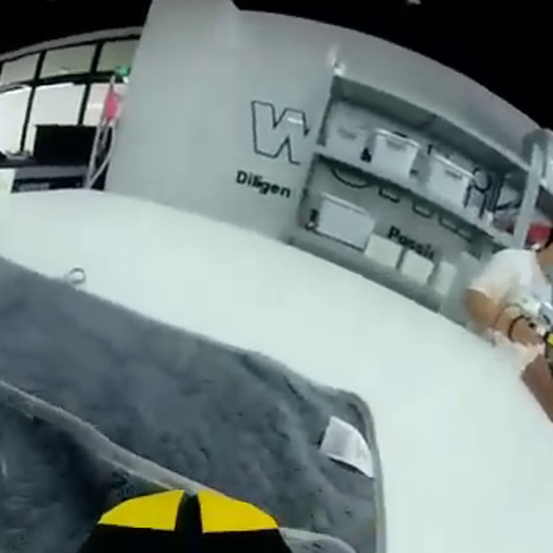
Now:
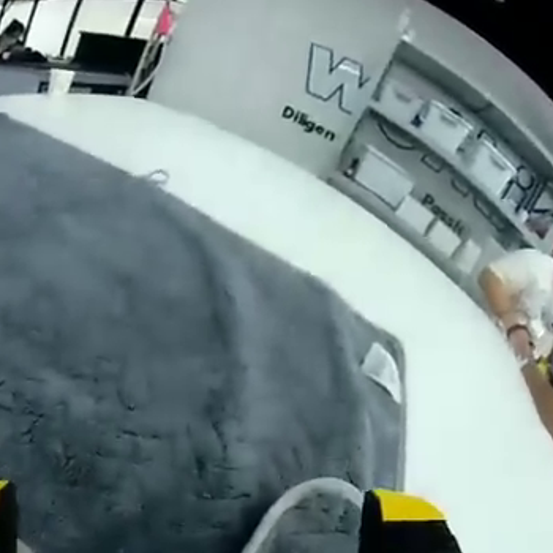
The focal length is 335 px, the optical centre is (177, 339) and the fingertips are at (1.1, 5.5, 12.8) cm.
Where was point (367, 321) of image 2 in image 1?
[321, 388]
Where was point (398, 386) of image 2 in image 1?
[369, 456]
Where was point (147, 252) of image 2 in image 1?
[59, 353]
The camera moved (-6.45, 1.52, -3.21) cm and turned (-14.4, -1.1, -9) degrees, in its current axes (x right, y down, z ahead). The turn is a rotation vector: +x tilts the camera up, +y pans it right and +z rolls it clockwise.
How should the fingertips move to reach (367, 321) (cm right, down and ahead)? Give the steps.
Same point in image 1: (321, 388)
Lens distortion: too large to triangulate
Depth ~ 30.3 cm
Right of the camera ~ 19.4 cm
Down from the camera ~ -1.8 cm
From the fingertips = (right, down, depth) - fingertips = (19.4, -1.8, 30.3) - (1.1, 5.5, 12.8) = (18.3, -7.3, 17.5) cm
Between the fingers? no
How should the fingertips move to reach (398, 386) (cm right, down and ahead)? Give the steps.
Same point in image 1: (369, 456)
Lens distortion: too large to triangulate
Depth ~ 25.2 cm
Right of the camera ~ 19.9 cm
Down from the camera ~ 4.2 cm
From the fingertips = (right, down, depth) - fingertips = (19.9, 4.2, 25.2) - (1.1, 5.5, 12.8) = (18.8, -1.3, 12.4) cm
Between the fingers? no
